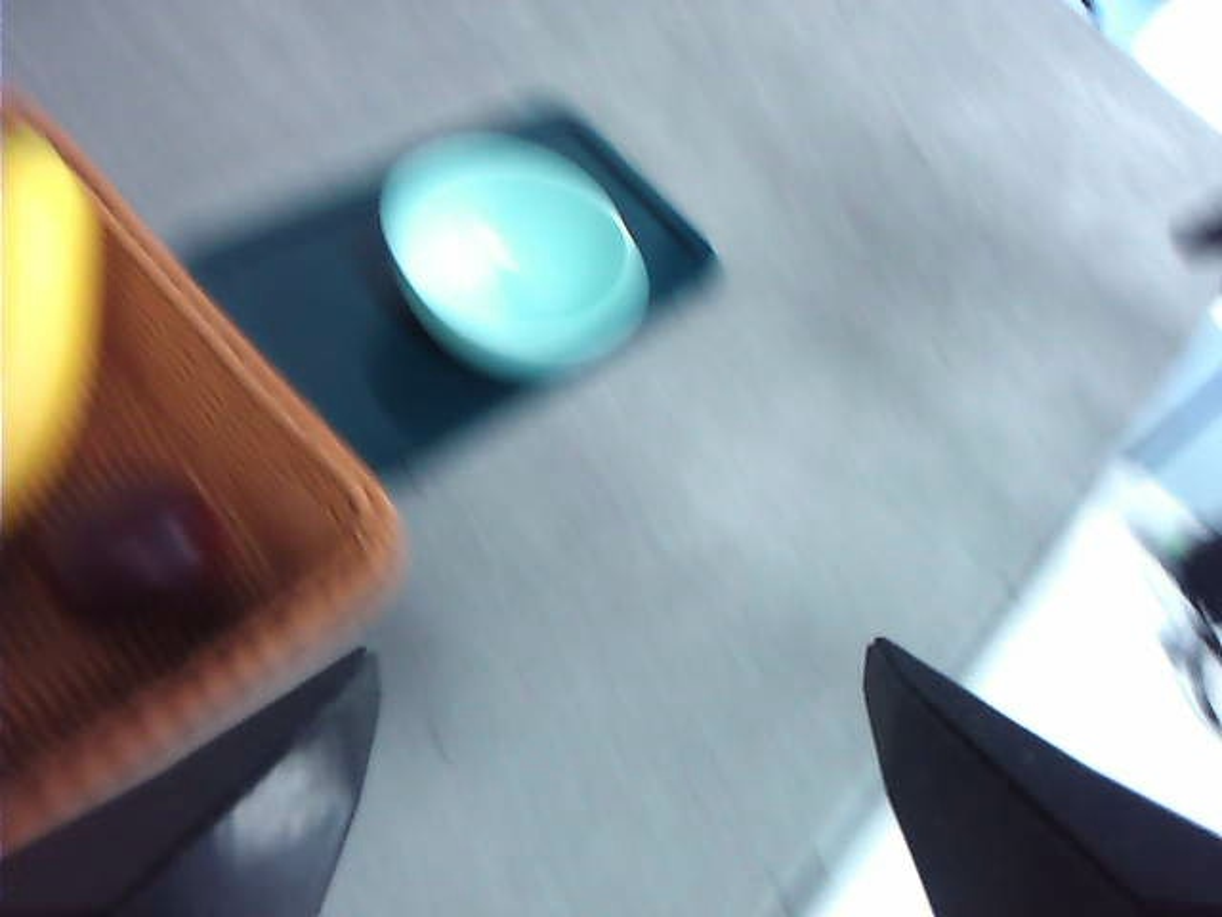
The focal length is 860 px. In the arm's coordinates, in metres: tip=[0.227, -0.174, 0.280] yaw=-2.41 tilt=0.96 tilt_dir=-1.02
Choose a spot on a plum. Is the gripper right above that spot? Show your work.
Plum: at (134, 554)
Where the gripper would land: (467, 896)
Offset right in the image ≈ -0.128 m
Offset up in the image ≈ 0.094 m
Image right, in the arm's axes = (cos(yaw), sin(yaw)) = (cos(-2.41), sin(-2.41)) = (-0.744, -0.668)
Image up, in the arm's axes = (-sin(yaw), cos(yaw)) = (0.668, -0.744)
Move = offset right * image right + offset up * image up = -0.128 * (-0.744, -0.668) + 0.094 * (0.668, -0.744) = (0.158, 0.016) m
Goal = tip + move = (0.227, -0.174) + (0.158, 0.016) = (0.385, -0.158) m
Distance to move = sqrt(0.158^2 + 0.016^2) = 0.159 m
Lined up (within 0.02 m)? 0.159 >= 0.02, so no
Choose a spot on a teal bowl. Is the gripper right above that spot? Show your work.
Teal bowl: at (512, 255)
Where the gripper would land: (467, 896)
Offset right in the image ≈ -0.008 m (measured parallel to the ground, though from here the point appears right of the landing spot)
Offset up in the image ≈ 0.310 m
Image right, in the arm's axes = (cos(yaw), sin(yaw)) = (cos(-2.41), sin(-2.41)) = (-0.744, -0.668)
Image up, in the arm's axes = (-sin(yaw), cos(yaw)) = (0.668, -0.744)
Move = offset right * image right + offset up * image up = -0.008 * (-0.744, -0.668) + 0.310 * (0.668, -0.744) = (0.213, -0.225) m
Goal = tip + move = (0.227, -0.174) + (0.213, -0.225) = (0.440, -0.399) m
Distance to move = sqrt(0.213^2 + (-0.225)^2) = 0.310 m
Lined up (within 0.02 m)? 0.310 >= 0.02, so no
